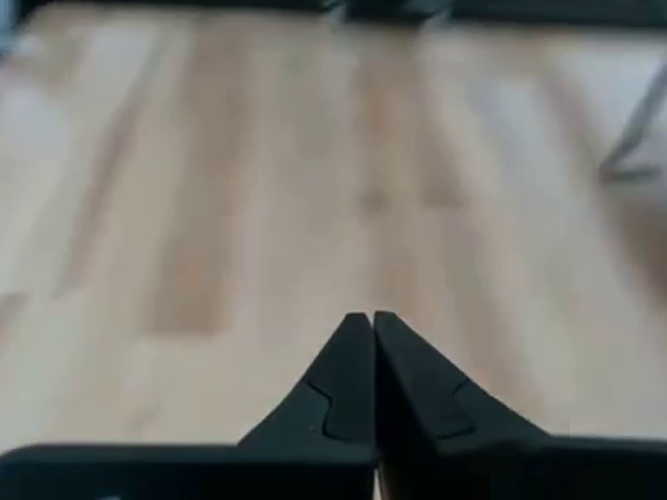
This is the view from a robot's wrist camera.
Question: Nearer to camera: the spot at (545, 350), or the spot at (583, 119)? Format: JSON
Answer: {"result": "spot at (545, 350)"}

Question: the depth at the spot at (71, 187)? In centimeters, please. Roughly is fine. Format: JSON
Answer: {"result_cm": 38}

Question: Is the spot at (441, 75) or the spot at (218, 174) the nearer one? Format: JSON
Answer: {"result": "spot at (218, 174)"}

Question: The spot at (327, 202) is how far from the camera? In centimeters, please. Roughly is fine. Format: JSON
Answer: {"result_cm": 39}

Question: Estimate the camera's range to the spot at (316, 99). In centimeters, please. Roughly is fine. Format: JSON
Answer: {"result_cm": 48}

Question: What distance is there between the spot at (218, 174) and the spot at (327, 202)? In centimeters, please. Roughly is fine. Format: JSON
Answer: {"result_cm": 9}

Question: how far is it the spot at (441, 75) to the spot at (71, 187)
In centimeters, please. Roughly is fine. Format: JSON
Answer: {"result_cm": 36}

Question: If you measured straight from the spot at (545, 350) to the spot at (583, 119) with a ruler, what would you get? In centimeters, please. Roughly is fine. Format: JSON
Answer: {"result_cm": 27}

